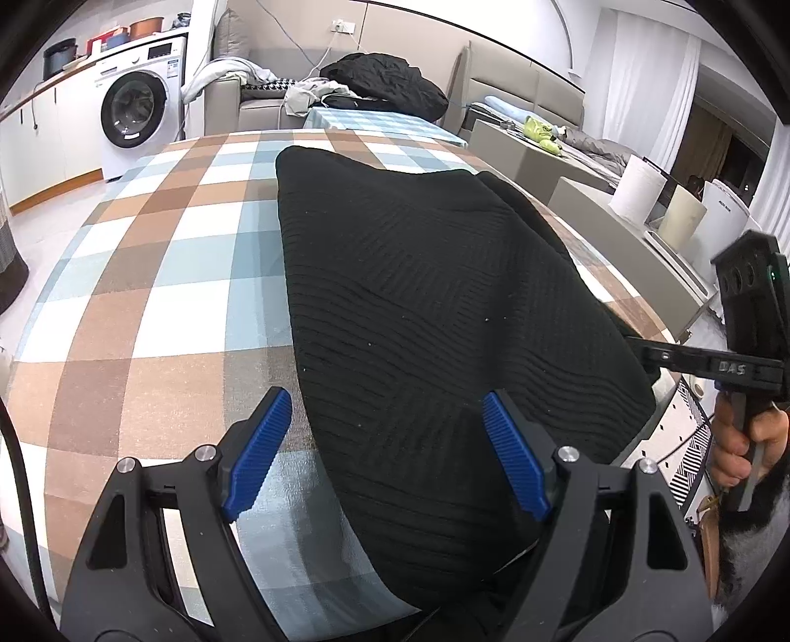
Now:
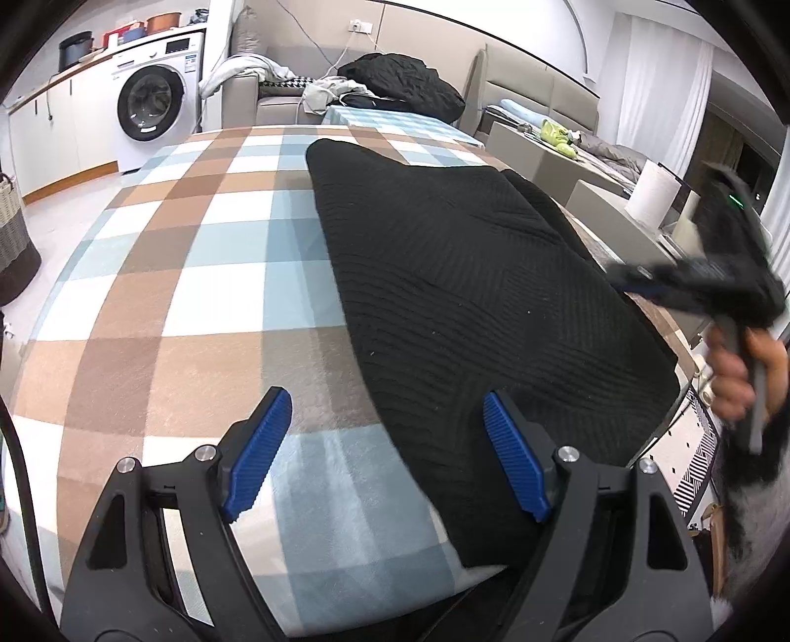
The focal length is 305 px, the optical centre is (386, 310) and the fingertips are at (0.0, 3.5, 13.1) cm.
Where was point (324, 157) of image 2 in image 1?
[292, 166]
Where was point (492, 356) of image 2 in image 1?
[435, 370]
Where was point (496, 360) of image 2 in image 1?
[439, 375]
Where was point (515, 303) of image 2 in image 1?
[474, 312]
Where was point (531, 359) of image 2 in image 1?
[483, 372]
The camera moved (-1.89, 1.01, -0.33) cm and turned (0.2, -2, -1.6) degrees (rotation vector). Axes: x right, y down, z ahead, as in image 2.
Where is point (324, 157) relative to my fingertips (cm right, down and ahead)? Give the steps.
In image 1: (292, 166)
Lens distortion: too large to triangulate
Estimated depth ≈ 29.0 cm
Right of the camera ≈ -6.6 cm
Down from the camera ≈ -16.1 cm
Offset = (right, down, depth) - fingertips = (-6.6, -16.1, 29.0) - (0.0, 3.5, 13.1) = (-6.6, -19.6, 15.9) cm
Between the fingers? no
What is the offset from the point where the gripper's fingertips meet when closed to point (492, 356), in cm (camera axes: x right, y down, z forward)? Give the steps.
In image 1: (435, 370)
Lens distortion: too large to triangulate
Estimated depth ≈ 16.9 cm
Right of the camera ≈ 6.2 cm
Down from the camera ≈ 2.7 cm
Offset = (right, down, depth) - fingertips = (6.2, 2.7, 16.9) - (0.0, 3.5, 13.1) = (6.2, -0.8, 3.8) cm
Between the fingers? no
